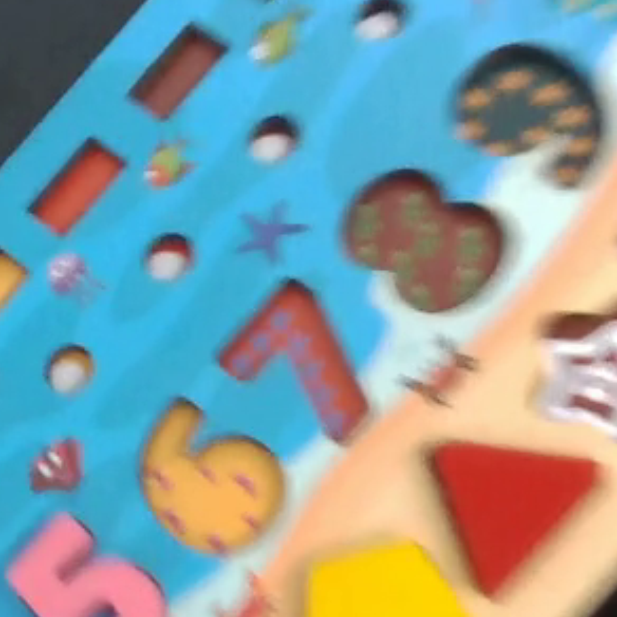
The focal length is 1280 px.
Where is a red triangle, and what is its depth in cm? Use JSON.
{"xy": [510, 506], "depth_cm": 27.8}
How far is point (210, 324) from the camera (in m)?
0.307
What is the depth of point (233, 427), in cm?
29.8
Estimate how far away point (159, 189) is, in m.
0.323
